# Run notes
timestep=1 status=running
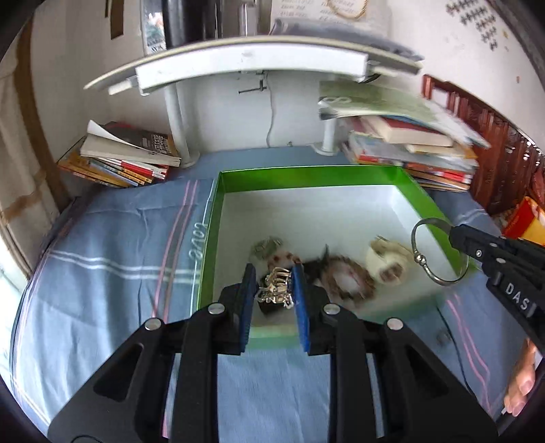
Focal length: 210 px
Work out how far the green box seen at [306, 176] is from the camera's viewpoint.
27.5 cm
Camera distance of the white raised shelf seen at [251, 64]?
16.2 cm
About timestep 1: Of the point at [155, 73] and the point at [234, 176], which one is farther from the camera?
The point at [234, 176]
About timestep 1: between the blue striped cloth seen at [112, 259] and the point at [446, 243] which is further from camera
The blue striped cloth seen at [112, 259]
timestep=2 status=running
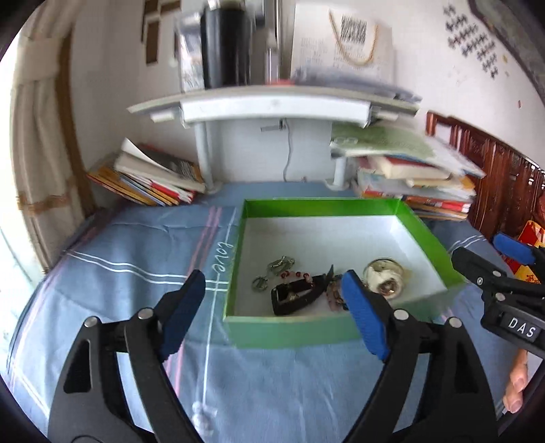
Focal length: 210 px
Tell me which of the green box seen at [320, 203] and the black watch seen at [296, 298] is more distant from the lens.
The green box
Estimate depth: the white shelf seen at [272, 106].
22.8 cm
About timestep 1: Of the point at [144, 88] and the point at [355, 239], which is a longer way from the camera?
The point at [355, 239]
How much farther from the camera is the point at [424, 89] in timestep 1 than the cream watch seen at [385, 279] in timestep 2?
18.0 cm
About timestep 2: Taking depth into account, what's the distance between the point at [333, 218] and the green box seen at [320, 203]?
3.9 cm
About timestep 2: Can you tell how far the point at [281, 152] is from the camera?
54.4 cm
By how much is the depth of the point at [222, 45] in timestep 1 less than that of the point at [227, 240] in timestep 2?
20.0 cm
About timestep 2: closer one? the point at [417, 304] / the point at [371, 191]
The point at [417, 304]
